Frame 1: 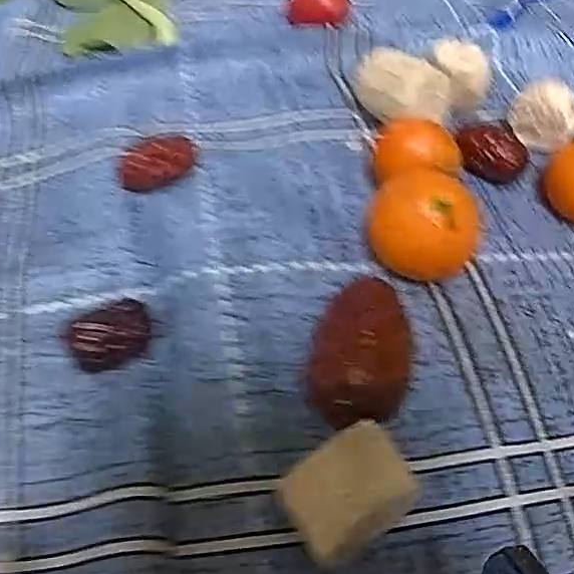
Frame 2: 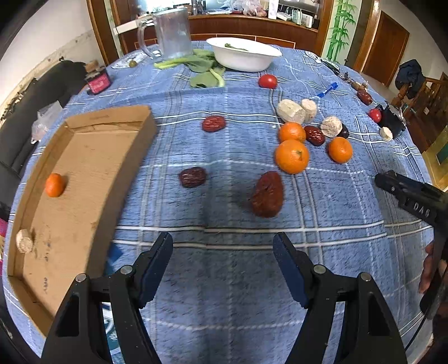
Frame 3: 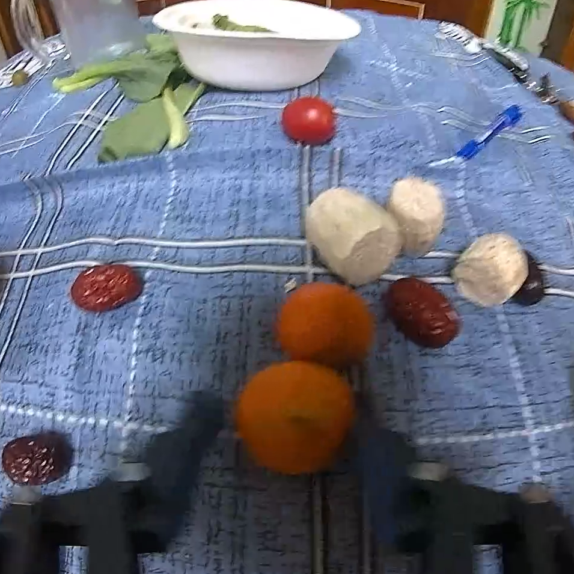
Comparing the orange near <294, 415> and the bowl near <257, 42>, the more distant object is the bowl.
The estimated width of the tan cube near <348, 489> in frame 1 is 2.9 cm.
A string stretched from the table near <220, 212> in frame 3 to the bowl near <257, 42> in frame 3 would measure 11.6 cm.
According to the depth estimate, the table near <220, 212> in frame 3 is 17.4 cm from the camera.
